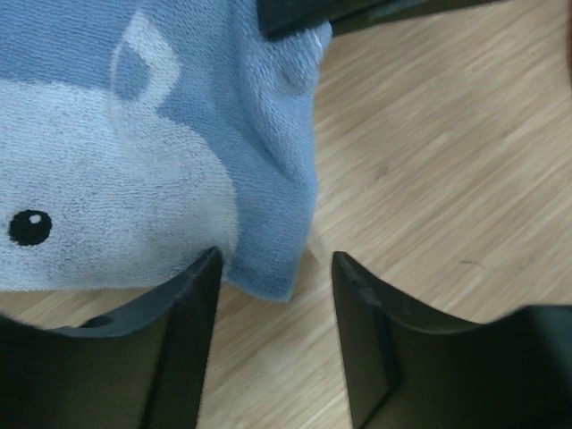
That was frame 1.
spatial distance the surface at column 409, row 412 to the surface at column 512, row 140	18.1 cm.
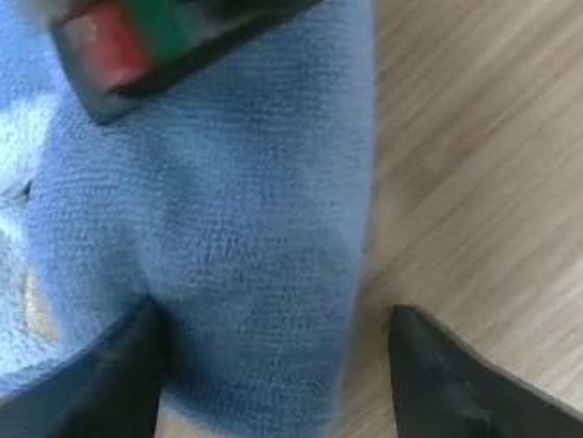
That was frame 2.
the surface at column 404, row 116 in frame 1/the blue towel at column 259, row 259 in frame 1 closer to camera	The blue towel at column 259, row 259 in frame 1.
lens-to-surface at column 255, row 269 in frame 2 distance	12.5 cm.
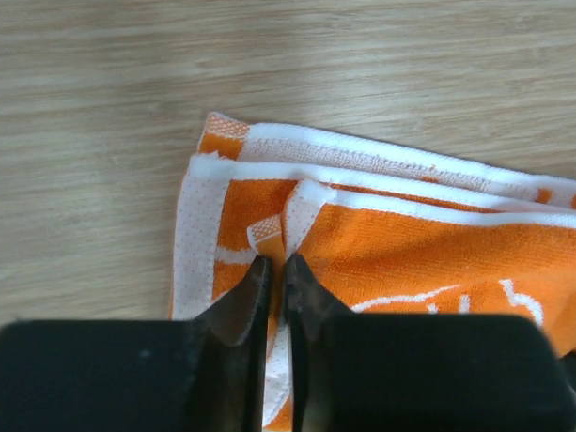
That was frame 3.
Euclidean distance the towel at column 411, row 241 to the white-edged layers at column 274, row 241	5.9 cm.
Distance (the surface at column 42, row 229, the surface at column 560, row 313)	24.7 cm.
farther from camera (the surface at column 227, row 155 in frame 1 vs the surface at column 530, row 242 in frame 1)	The surface at column 530, row 242 in frame 1.
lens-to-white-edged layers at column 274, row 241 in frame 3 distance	14.2 cm.
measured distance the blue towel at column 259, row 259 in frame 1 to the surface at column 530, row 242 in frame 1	15.9 cm.
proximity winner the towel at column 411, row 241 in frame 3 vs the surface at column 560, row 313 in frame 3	The towel at column 411, row 241 in frame 3.
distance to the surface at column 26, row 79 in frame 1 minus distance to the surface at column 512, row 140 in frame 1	-7.2 cm.
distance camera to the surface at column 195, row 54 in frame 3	12.1 cm.
